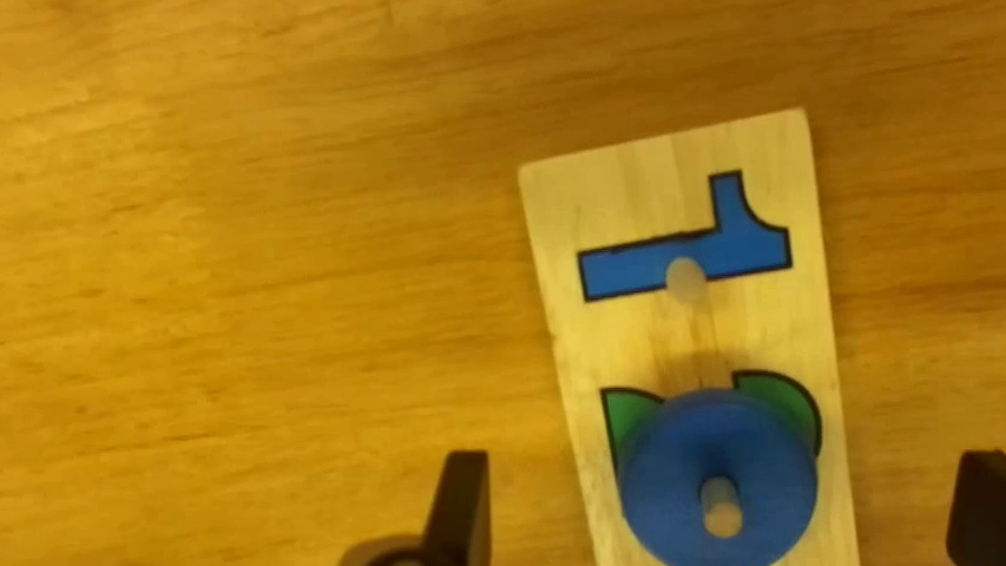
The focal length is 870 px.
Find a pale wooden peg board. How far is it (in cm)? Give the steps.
Pixel: (613, 196)
Opposite edges: (568, 424), (839, 388)
Size in pixels = √((839 - 568)² + (424 - 388)²) = 273 px
Actual size ≈ 5.6 cm
Depth = focal length · actual size / size in pixels = 870 · 5.6 / 273 = 17.8 cm
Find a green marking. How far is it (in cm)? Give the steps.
Pixel: (771, 387)
Opposite edges: (748, 370), (821, 430)
Size in pixels = √((821 - 748)² + (430 - 370)²) = 94 px
Actual size ≈ 2.0 cm
Depth = focal length · actual size / size in pixels = 870 · 2.0 / 94 = 18.5 cm
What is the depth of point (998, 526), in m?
0.146
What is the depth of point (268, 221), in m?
0.180
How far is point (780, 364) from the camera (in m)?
0.175
